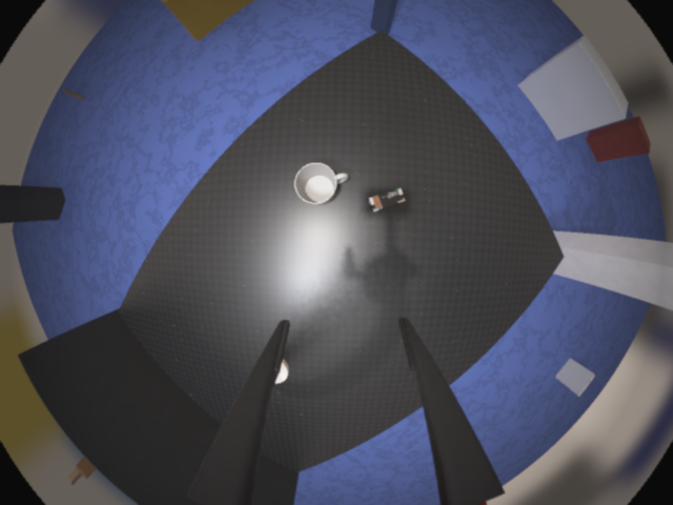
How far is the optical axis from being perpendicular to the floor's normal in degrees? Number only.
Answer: 83
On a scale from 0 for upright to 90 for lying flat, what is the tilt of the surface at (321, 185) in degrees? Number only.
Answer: 90
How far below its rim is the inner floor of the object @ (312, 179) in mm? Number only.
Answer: 88
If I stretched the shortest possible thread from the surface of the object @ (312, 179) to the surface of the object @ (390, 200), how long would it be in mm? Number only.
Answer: 64
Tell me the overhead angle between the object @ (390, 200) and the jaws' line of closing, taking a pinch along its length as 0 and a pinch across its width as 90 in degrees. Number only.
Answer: 19
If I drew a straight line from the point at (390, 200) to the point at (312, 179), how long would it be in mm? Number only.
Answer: 186
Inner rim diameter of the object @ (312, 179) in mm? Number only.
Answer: 80
